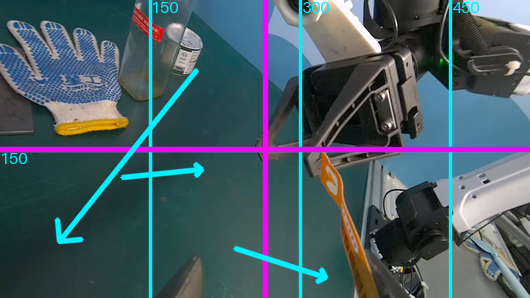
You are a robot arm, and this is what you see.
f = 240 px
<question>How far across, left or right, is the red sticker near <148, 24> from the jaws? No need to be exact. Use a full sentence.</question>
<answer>Laterally, the red sticker near <148, 24> lies away from the gripper tips by 0.17m to the left.</answer>
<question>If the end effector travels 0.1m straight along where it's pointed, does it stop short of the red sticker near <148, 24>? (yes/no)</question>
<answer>Yes</answer>
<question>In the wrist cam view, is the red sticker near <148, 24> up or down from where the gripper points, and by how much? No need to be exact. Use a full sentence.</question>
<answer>The up/down move of the end effector in its own frame that lines it up with the red sticker near <148, 24> is 0.05m up.</answer>
